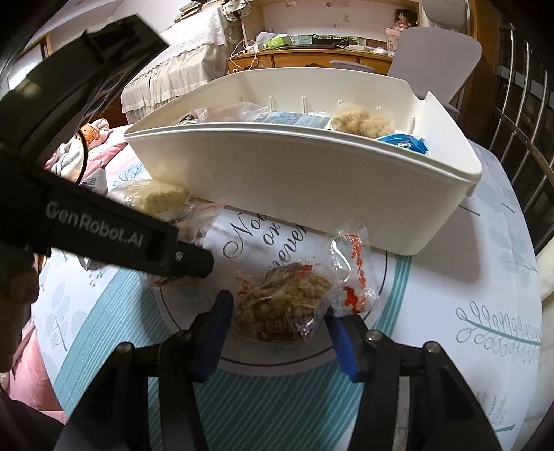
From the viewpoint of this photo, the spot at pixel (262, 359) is 11.6 centimetres away.
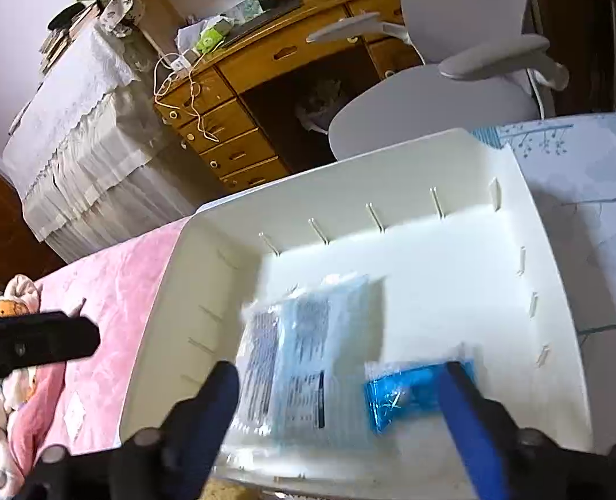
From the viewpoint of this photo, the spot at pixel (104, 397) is 61.8 centimetres away.
